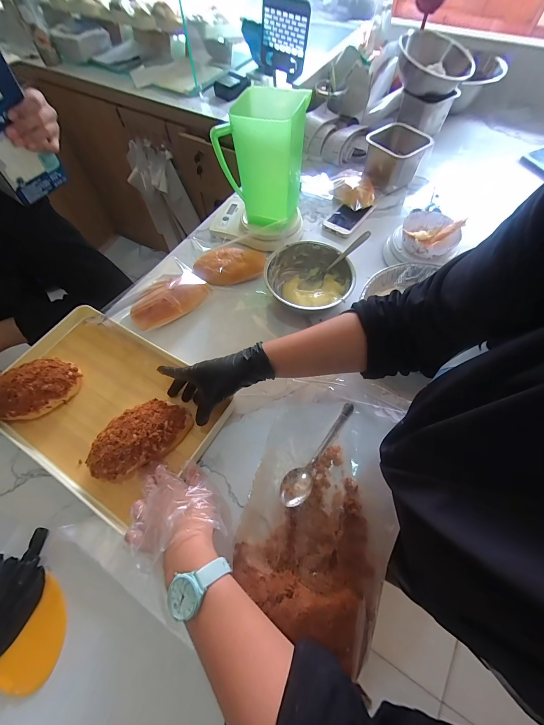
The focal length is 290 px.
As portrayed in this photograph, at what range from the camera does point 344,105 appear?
78.9cm

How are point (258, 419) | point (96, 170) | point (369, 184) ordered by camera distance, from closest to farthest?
point (258, 419) < point (369, 184) < point (96, 170)

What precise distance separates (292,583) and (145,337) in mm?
413

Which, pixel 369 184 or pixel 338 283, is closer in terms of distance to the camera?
pixel 338 283

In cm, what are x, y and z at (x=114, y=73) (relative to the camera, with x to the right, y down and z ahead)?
(-55.7, -102.2, 102.0)

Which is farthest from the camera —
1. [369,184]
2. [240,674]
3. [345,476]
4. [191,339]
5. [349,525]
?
[369,184]

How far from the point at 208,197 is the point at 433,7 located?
834 mm

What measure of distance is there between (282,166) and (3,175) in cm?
44.4

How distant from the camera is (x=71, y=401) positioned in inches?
18.07

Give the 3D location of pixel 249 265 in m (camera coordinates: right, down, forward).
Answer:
(-0.044, -0.188, 0.559)

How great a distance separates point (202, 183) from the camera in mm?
1093

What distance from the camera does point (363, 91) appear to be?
77.7cm

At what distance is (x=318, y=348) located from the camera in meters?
0.357

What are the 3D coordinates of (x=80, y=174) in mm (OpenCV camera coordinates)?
(-1012, -997, 1528)

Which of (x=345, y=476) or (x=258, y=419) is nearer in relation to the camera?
(x=345, y=476)

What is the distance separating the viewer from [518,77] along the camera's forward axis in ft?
2.564

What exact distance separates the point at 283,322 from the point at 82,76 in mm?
1296

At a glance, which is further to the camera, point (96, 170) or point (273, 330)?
point (96, 170)

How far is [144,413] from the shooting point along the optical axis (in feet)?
1.336

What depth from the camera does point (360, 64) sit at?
29.21 inches

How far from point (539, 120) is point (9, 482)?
150.0 centimetres

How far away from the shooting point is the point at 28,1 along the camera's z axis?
37.41 inches

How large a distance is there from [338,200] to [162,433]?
62.7 centimetres
